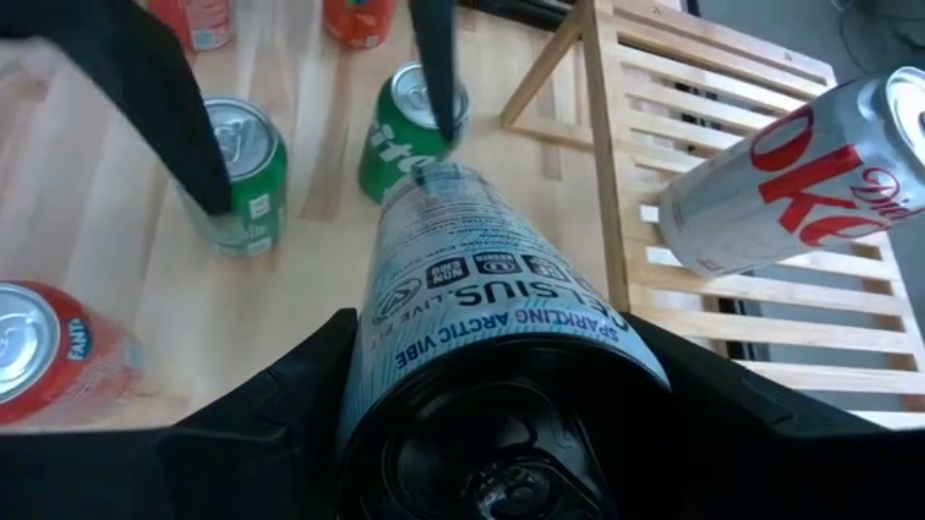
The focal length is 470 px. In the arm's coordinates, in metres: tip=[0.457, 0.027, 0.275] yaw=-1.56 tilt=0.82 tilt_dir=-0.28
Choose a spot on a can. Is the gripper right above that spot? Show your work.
Can: at (484, 325)
Spot straight below the gripper: (504, 335)
Gap right in the picture ≈ -0.019 m
Gap up in the picture ≈ -0.010 m, ignoring height (the point only appears above the landing spot because of the viewpoint)
Picture right, in the arm's axes = (cos(yaw), sin(yaw)) = (cos(-1.56), sin(-1.56)) = (0.011, -1.000)
Picture up, in the arm's axes = (-sin(yaw), cos(yaw)) = (1.000, 0.011)
Move = gap right × picture right + gap up × picture up = -0.019 × (0.011, -1.000) + (-0.010) × (1.000, 0.011) = (-0.010, 0.019) m
Target = tip + move = (0.457, 0.027) + (-0.010, 0.019) = (0.447, 0.046) m
Length of the move = √((-0.010)² + 0.019²) = 0.021 m
Lined up (within 0.02 m)? 0.021 ≥ 0.02, so no
